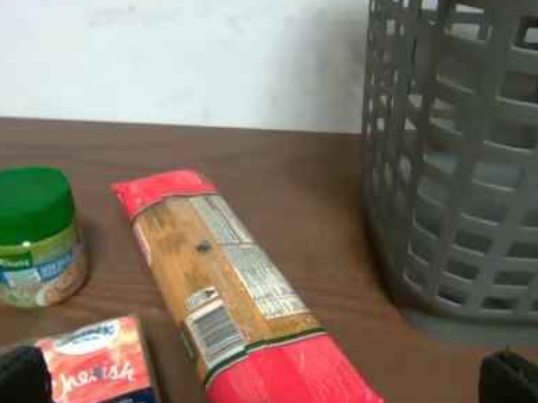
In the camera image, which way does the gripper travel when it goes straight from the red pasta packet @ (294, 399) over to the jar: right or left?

Left

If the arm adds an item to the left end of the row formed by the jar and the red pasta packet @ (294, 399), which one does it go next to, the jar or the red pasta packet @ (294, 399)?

The jar

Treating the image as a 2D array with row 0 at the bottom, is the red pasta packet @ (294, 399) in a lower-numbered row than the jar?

Yes

